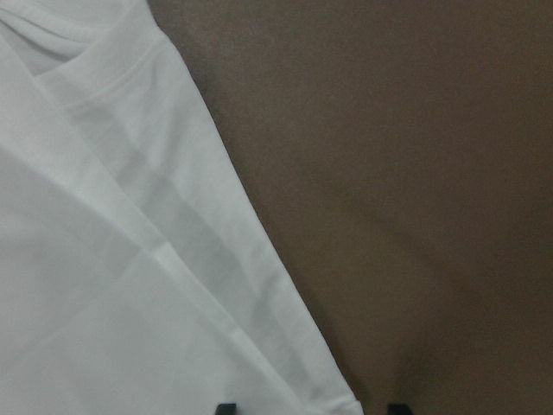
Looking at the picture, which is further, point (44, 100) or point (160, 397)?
point (44, 100)

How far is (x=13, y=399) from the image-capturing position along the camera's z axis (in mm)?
162

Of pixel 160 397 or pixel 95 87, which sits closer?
pixel 160 397

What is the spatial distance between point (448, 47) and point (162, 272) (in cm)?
15.7

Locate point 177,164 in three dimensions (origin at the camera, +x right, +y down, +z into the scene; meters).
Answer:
(-0.043, -0.018, 0.173)

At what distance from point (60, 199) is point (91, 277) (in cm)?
3.8

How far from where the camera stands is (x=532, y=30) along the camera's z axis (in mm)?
172

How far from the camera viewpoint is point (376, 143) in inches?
6.70

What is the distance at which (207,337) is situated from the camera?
15.9cm

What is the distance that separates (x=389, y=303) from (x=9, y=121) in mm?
187

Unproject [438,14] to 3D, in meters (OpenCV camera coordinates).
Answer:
(0.072, -0.086, 0.178)

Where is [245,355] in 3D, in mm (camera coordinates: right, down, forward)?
(-12, 59, 157)

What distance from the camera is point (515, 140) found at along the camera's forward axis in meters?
0.165

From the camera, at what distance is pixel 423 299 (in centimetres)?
15.7

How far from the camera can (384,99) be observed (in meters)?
0.173

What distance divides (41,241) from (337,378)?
5.37 inches

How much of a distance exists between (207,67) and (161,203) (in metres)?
0.066

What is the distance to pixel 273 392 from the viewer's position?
154mm

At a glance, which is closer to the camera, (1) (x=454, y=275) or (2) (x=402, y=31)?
(1) (x=454, y=275)

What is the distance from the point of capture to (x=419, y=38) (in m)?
0.177

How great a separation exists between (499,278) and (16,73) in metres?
0.232
